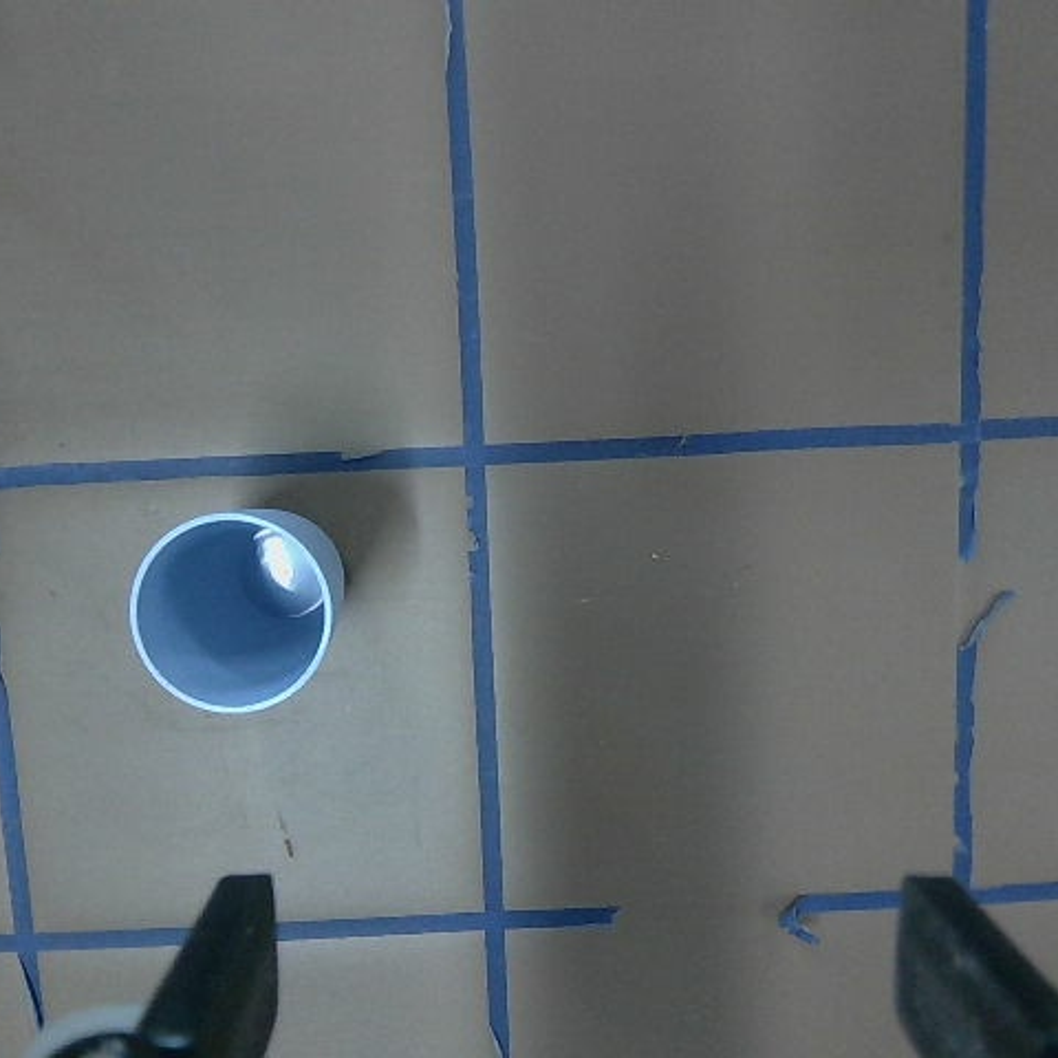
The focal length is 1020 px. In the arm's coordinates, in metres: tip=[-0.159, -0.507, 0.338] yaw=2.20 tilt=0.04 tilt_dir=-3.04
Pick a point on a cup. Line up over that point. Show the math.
Cup: at (236, 594)
Where the gripper would land: (517, 593)
Offset right in the image ≈ -0.137 m
Offset up in the image ≈ 0.004 m
Image right, in the arm's axes = (cos(yaw), sin(yaw)) = (cos(2.20), sin(2.20)) = (-0.589, 0.808)
Image up, in the arm's axes = (-sin(yaw), cos(yaw)) = (-0.808, -0.589)
Move = offset right × image right + offset up × image up = -0.137 × (-0.589, 0.808) + 0.004 × (-0.808, -0.589) = (0.077, -0.113) m
New position = tip + move = (-0.159, -0.507) + (0.077, -0.113) = (-0.082, -0.620) m
Distance to move = √(0.077² + (-0.113)²) = 0.137 m
Lined up before moving (within 0.02 m)? 0.137 ≥ 0.02, so no
